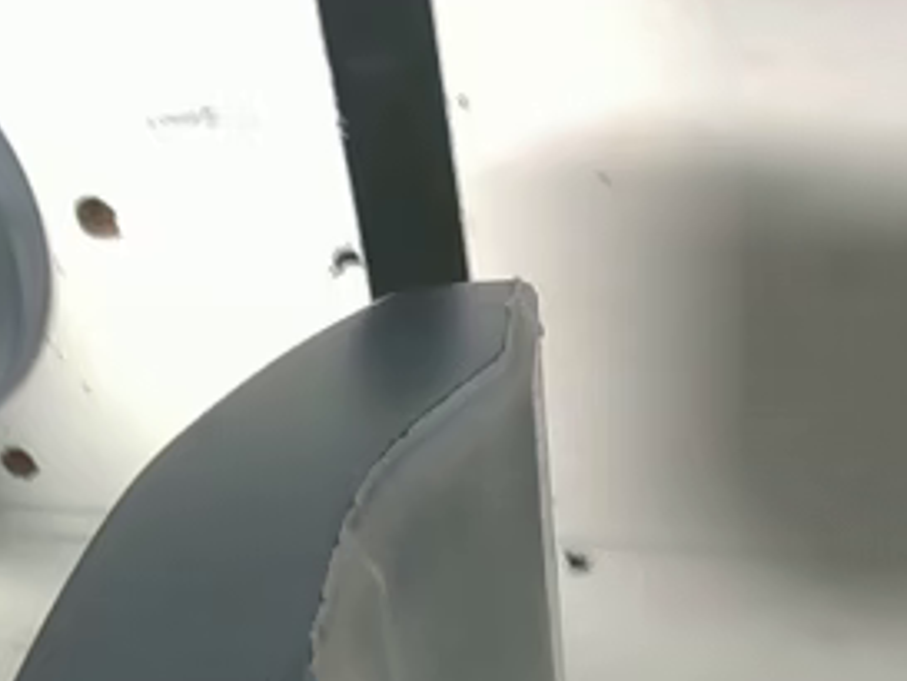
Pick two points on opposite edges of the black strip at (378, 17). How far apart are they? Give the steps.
True span ≈ 1.9 cm
Edges: (320, 26), (431, 9)
Apparent span = √((431 − 320)² + (26 − 9)²) = 112 px
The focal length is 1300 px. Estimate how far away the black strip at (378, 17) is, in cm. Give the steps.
Depth = focal length × true span / apparent span = 1300 × 1.9 / 112 = 22.1 cm
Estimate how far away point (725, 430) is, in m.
0.25
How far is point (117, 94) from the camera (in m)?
0.23
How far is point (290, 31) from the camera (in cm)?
21.9
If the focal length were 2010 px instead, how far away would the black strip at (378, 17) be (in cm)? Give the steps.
Depth = focal length × true span / apparent span = 2010 × 1.9 / 112 = 34.1 cm
